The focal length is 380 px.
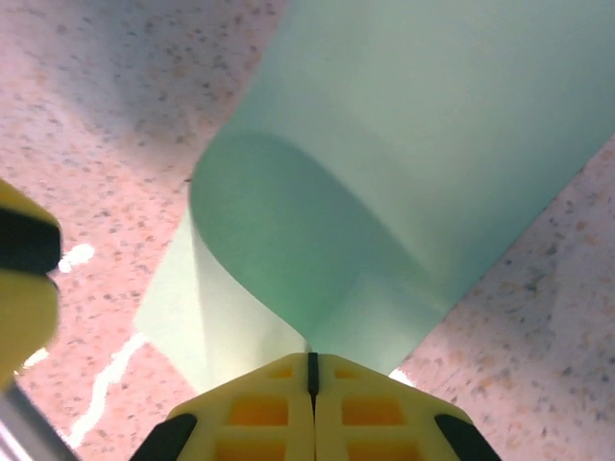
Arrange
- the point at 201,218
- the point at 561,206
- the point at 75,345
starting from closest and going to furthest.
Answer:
the point at 561,206, the point at 201,218, the point at 75,345

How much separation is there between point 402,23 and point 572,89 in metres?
0.048

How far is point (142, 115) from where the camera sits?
5.76 inches

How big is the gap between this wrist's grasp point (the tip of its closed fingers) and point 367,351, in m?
0.041

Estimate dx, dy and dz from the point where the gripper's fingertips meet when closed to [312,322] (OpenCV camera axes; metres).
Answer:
(0.000, -0.003, 0.043)

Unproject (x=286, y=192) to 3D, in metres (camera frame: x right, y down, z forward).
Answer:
(-0.008, -0.014, 0.129)

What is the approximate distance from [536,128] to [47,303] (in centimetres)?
12.2

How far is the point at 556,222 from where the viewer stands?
101 millimetres

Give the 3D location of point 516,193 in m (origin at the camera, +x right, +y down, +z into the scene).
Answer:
(0.057, -0.011, 0.103)

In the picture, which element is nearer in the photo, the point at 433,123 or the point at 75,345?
the point at 433,123

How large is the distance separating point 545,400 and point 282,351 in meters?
0.087

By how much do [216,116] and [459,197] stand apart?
3.40 inches

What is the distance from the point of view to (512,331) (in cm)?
11.0

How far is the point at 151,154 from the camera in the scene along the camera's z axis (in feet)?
0.486

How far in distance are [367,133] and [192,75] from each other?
68 millimetres

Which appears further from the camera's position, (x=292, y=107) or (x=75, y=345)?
(x=75, y=345)

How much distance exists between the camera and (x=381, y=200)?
0.385 ft

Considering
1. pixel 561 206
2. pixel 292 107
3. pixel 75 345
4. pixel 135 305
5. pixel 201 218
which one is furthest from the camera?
pixel 75 345

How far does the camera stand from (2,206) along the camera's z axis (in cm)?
8.9

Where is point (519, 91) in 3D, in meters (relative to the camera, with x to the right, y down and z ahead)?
(0.055, -0.038, 0.098)

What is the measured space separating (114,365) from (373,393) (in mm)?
157

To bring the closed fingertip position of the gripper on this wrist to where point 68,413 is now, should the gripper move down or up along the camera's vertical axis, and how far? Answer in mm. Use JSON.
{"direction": "down", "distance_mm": 63}

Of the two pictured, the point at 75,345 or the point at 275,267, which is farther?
the point at 75,345

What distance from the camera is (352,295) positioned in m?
0.127

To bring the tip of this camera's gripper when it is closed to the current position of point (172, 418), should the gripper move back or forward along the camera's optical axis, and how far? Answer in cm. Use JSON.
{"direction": "back", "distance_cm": 3.1}

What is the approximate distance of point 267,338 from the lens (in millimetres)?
145

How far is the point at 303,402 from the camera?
0.066 metres
